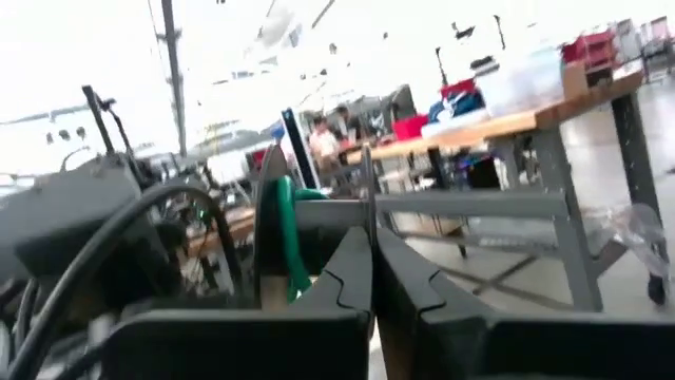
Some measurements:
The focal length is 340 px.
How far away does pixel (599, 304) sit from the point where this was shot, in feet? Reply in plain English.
From the lens, pixel (599, 304) is about 4.0 feet away.
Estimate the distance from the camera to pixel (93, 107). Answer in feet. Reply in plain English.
Pixel (93, 107) appears at a camera distance of 6.7 feet.
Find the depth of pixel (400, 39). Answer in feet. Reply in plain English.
As far as I can tell, pixel (400, 39) is 16.8 feet from the camera.
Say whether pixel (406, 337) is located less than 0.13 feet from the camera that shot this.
Nope
